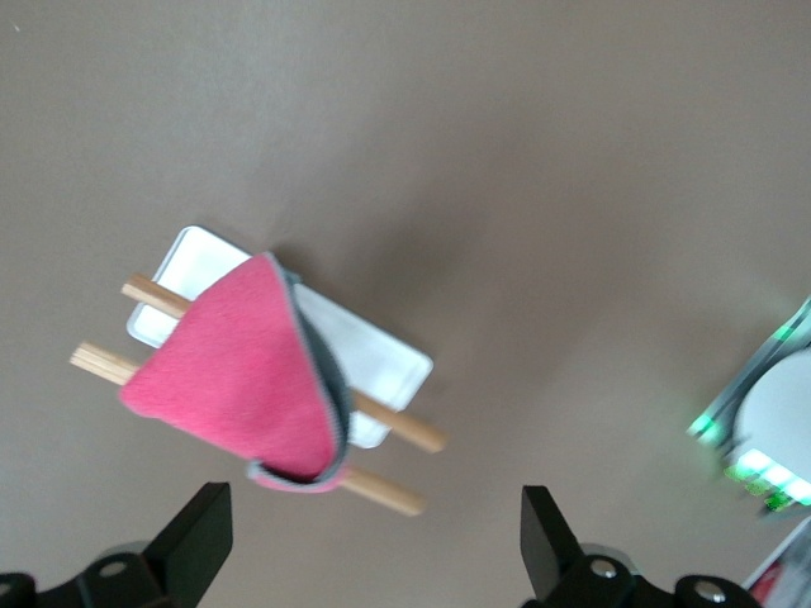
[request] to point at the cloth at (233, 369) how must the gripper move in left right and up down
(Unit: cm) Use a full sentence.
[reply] Relative to where the gripper currently aims, the cloth at (233, 369) lies 9.7 cm left and 1.4 cm up.
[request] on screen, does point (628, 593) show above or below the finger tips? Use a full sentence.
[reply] In the photo, point (628, 593) is below the finger tips.
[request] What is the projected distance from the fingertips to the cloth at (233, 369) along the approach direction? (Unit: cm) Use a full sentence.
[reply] The forward distance from the fingertips along the gripper's pointing direction to the cloth at (233, 369) is 13.7 cm.
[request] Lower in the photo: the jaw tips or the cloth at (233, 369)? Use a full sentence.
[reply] The jaw tips are lower in the photo.
